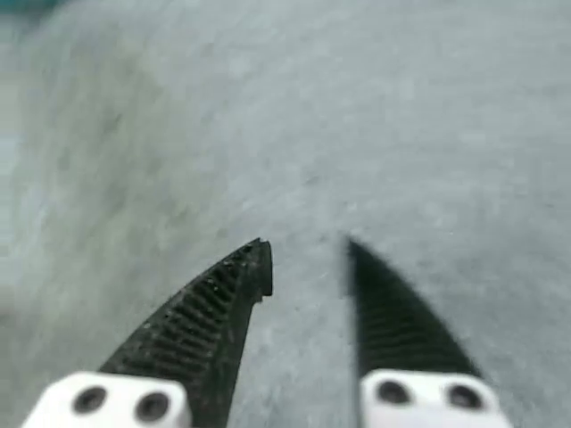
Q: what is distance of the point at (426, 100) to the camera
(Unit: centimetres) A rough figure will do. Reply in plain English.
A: Approximately 27 centimeters.
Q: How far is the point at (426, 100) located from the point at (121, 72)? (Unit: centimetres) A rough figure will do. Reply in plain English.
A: 20 centimeters or so.
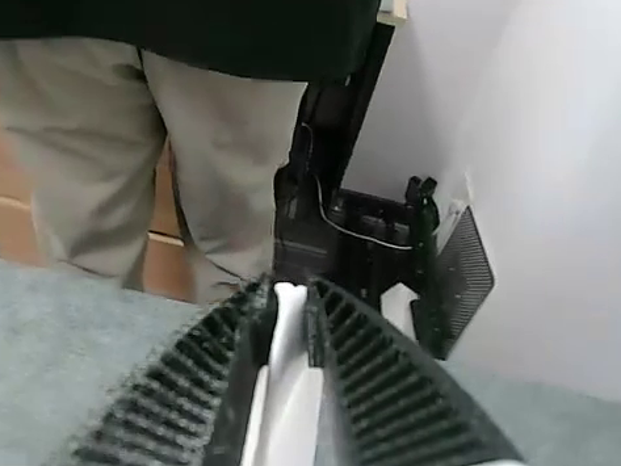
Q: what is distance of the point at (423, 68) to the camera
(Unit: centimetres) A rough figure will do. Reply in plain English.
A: Approximately 146 centimeters.
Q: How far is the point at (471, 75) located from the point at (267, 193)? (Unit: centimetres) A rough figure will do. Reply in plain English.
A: 80 centimeters or so.
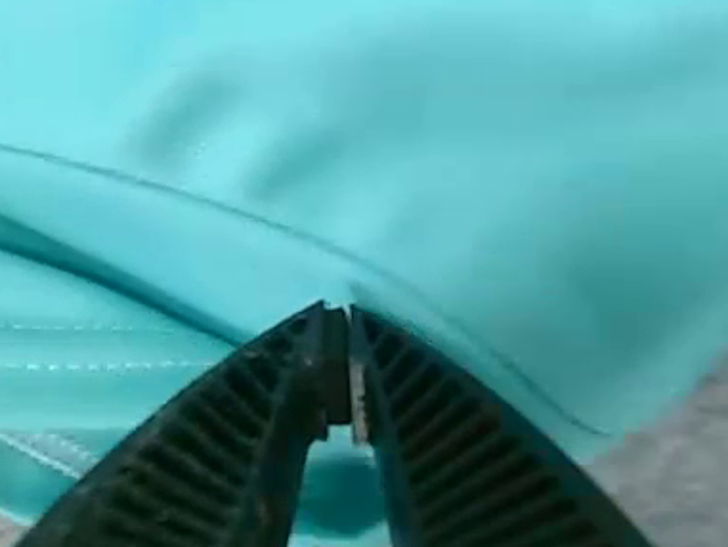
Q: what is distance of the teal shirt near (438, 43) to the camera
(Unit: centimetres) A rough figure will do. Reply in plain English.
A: Approximately 11 centimeters.
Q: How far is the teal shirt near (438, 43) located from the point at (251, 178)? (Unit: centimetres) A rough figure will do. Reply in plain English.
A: 3 centimeters or so.
